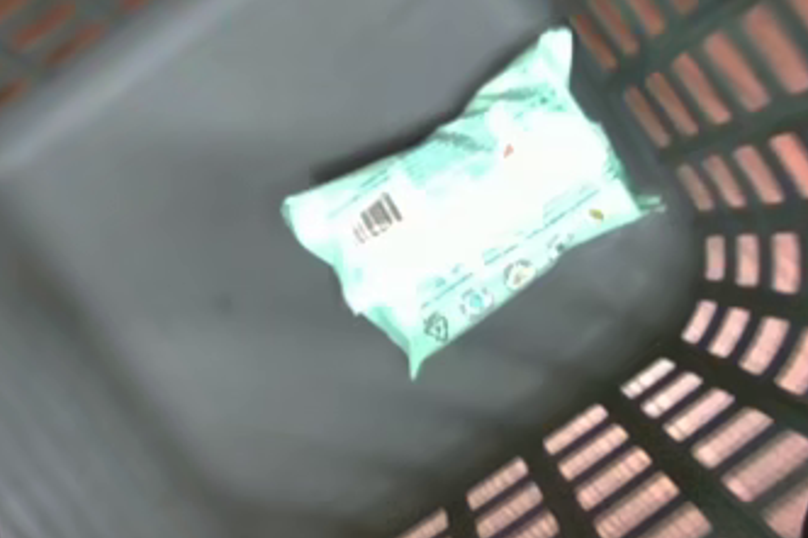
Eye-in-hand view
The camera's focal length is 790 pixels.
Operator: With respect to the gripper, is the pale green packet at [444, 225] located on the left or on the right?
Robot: right
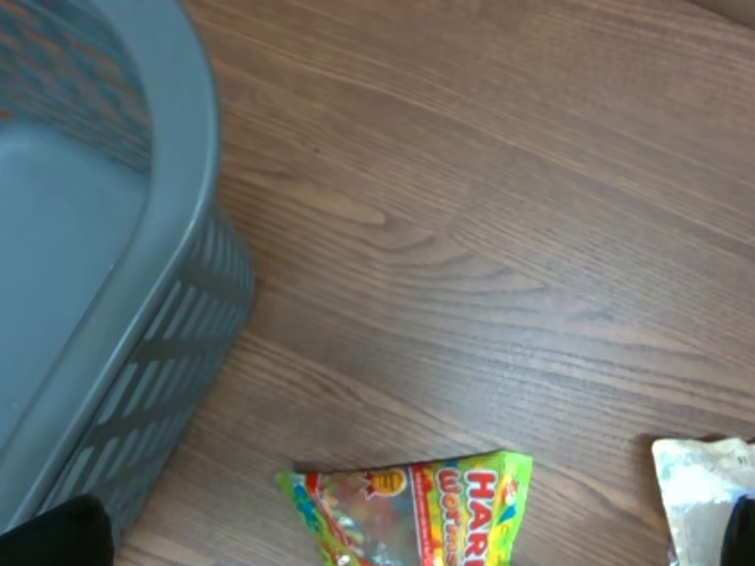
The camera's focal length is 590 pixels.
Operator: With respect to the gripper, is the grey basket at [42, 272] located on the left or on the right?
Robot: left
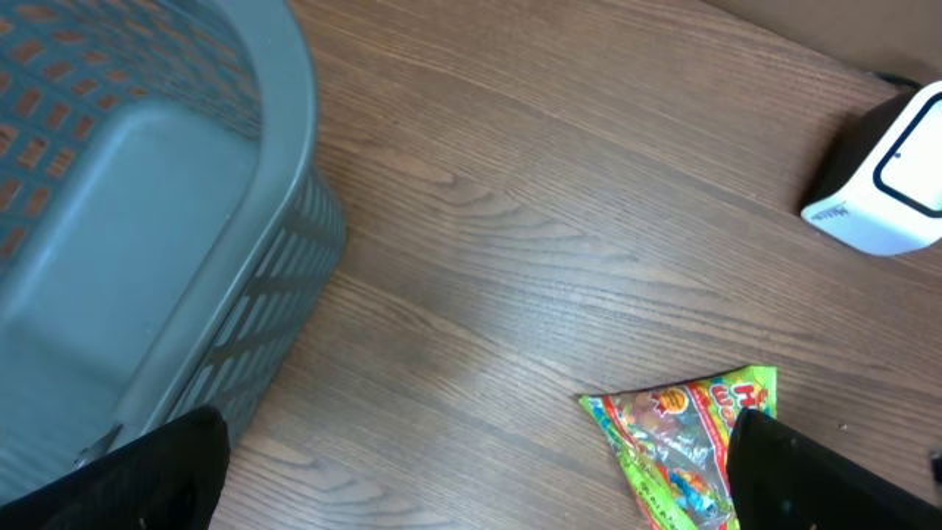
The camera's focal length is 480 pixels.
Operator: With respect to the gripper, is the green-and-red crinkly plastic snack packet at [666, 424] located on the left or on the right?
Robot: right
